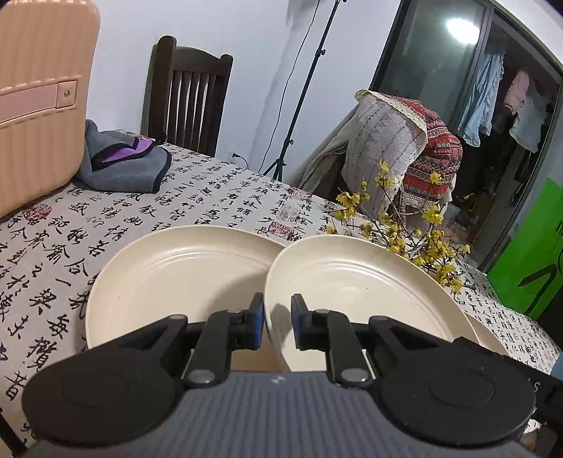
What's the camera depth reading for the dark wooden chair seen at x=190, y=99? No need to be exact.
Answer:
Close to 0.69 m.
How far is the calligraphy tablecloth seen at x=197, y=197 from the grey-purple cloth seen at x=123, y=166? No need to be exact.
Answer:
Estimated: 0.12 m.
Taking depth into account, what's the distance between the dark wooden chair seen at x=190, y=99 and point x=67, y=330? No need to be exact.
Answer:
Somewhere around 0.75 m.
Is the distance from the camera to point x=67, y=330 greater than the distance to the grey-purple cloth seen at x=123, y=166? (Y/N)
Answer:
N.
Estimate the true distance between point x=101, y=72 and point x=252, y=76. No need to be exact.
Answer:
About 0.97 m.
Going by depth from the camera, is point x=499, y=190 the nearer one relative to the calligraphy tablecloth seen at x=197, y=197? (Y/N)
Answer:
N.
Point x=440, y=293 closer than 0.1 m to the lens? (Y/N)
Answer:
N.
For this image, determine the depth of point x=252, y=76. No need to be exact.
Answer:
The camera is 1.17 m from point x=252, y=76.
